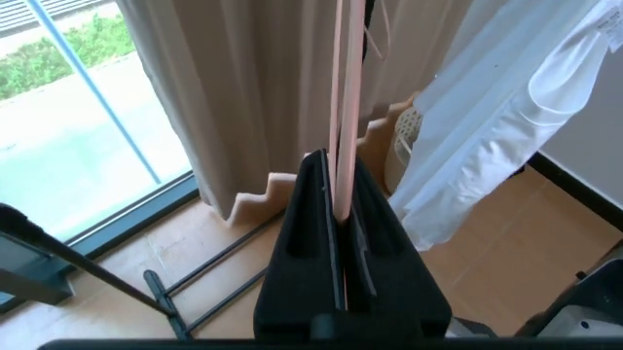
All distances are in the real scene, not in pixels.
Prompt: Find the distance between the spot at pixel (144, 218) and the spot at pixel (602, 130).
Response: approx 1.91 m

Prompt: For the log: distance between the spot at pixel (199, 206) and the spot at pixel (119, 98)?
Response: It's about 0.55 m.

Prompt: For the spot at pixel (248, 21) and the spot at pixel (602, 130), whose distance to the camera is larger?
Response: The farther one is the spot at pixel (602, 130).

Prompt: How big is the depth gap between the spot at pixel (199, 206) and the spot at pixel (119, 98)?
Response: My estimate is 0.39 m.

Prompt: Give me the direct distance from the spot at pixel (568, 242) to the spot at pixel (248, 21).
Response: Around 1.56 m.

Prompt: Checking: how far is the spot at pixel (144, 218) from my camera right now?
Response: I'd say 1.28 m.

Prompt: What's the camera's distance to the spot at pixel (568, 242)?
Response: 1.38 m or so.

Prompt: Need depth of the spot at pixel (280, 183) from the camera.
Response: It's roughly 1.46 m from the lens.

